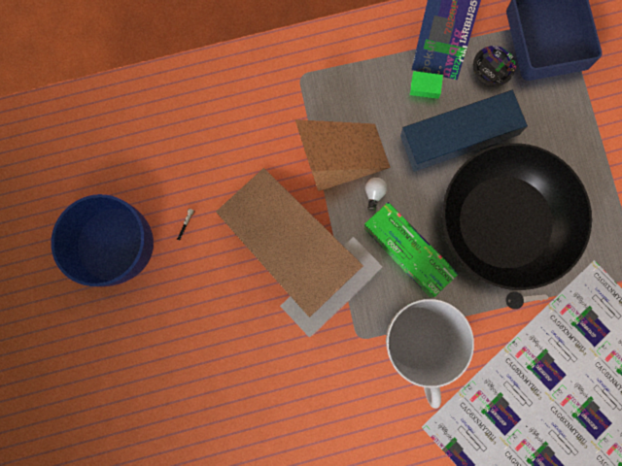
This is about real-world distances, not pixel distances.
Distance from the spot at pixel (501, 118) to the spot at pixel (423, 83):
4.3 inches
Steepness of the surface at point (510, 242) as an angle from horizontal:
0°
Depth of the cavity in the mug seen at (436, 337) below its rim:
4.5 inches
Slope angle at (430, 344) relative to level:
0°
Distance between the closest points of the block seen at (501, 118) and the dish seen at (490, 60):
0.7 inches
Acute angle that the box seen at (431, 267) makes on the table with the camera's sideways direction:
47°
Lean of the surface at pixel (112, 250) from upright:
90°
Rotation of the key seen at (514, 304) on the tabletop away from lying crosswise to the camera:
4°
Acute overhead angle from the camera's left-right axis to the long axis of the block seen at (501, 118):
19°
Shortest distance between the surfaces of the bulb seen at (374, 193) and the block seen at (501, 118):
1.6 inches
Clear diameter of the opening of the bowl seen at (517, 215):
6.6 inches
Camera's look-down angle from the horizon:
81°
